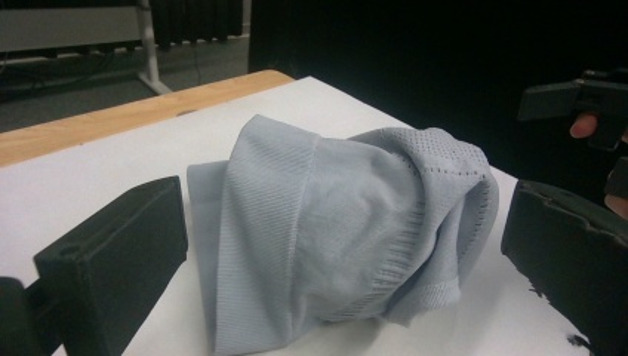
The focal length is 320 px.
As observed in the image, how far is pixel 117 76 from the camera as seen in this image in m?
1.74

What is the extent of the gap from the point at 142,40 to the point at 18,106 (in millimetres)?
599

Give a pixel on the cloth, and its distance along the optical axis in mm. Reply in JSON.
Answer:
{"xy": [341, 229], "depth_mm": 195}

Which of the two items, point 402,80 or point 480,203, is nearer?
point 480,203

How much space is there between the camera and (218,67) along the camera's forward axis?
2071 millimetres

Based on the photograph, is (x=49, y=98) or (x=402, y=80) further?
(x=49, y=98)

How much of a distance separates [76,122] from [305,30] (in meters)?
1.09

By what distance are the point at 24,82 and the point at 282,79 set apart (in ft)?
5.34

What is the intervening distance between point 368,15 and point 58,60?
175.0 cm

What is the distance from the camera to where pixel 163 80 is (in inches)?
70.94

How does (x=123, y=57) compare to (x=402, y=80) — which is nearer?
(x=402, y=80)

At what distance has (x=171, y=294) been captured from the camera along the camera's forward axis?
0.24 metres

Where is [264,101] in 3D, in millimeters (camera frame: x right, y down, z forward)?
(-78, -122, 507)

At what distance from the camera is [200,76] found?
193.7cm

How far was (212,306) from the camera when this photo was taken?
0.788ft

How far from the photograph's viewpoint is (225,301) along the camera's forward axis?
0.693 ft

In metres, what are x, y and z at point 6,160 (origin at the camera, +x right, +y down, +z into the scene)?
(-0.326, -0.019, 0.339)

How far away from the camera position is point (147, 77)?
1701 mm
